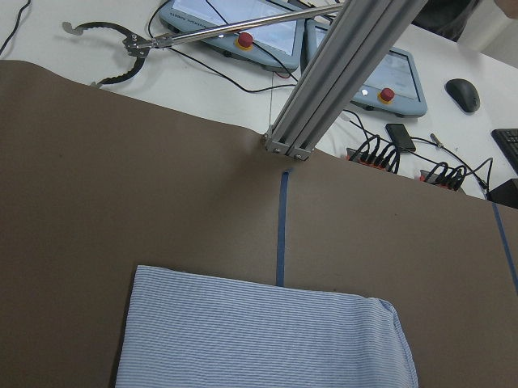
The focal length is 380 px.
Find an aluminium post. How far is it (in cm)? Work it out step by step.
Pixel: (340, 73)
Edge pixels: (316, 52), (361, 86)
Size in the image = √((361 − 316)² + (86 − 52)²) = 56 px
True size ≈ 6.6 cm
Distance = focal length × true size / size in the image = 380 × 6.6 / 56 = 44.8 cm
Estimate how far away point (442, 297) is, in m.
0.52
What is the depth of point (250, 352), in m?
0.40
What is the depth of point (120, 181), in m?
0.45
